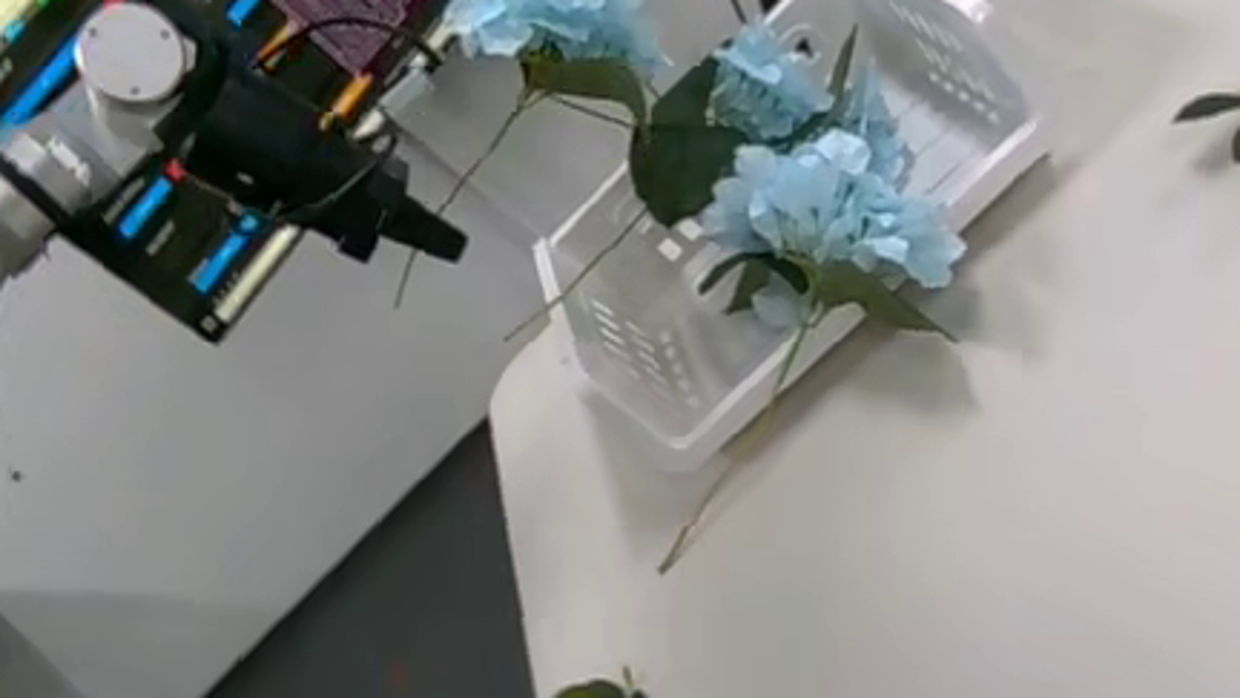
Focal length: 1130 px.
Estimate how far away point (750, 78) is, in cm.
80.3
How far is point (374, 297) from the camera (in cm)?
266.5
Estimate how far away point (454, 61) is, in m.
2.399
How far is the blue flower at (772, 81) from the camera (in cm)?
80.0
